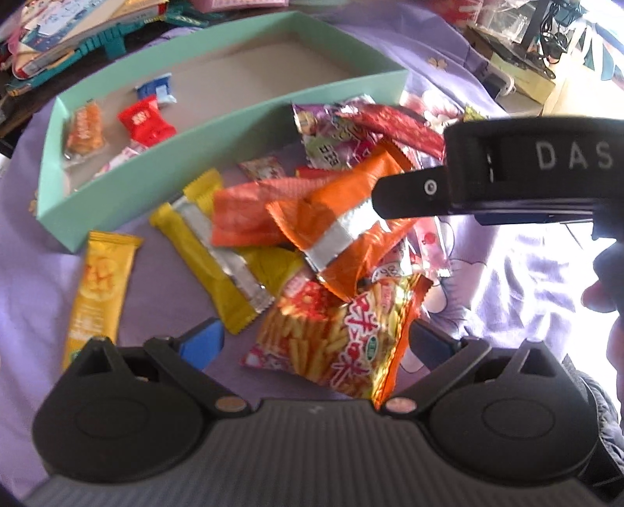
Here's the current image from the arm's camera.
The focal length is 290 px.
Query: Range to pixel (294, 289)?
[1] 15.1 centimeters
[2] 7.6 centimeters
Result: 1
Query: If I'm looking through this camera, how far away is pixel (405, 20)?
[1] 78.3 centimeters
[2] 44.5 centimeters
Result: 2
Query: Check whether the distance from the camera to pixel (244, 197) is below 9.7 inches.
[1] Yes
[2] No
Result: 1
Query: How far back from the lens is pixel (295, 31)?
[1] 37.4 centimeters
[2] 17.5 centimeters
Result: 1
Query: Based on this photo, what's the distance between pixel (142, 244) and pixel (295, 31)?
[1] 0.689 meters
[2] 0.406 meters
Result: 2
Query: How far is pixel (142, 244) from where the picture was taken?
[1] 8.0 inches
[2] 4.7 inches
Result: 1
